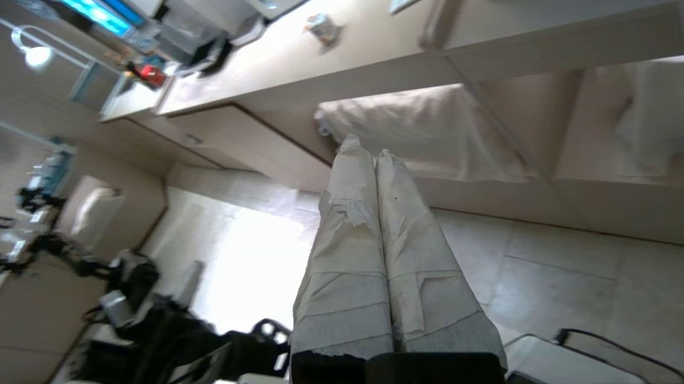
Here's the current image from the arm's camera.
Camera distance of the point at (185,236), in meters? roughly 3.342 meters
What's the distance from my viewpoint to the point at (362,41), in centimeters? roughly 78.0 centimeters
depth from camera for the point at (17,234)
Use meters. roughly 3.288 meters
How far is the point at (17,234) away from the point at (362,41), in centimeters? roughly 383.3 centimeters
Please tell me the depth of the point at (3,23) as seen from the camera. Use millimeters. roughly 3074 millimeters
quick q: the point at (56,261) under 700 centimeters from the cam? yes
